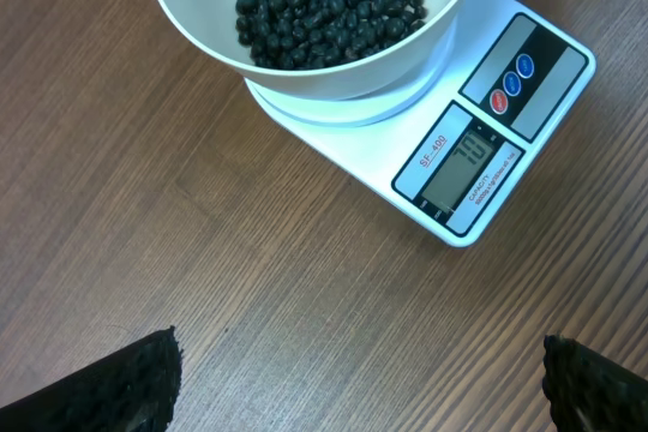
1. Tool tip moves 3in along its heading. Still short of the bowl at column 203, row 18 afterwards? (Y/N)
Y
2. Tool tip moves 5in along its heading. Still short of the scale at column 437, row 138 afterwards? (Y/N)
Y
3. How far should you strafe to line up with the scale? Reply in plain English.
Relative to the jaws, the side-to-side position of the scale is 1.6in right.
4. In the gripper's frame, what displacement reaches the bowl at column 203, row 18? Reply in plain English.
The fingertips will meet the bowl at column 203, row 18 after a gripper-frame move of 3.4in left, 3.0in up and 6.2in forward.
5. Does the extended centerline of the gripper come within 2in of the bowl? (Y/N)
N
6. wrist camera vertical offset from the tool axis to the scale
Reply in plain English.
In the wrist view, the vertical jog that puts the tool tip in line with the scale is 0.4in up.
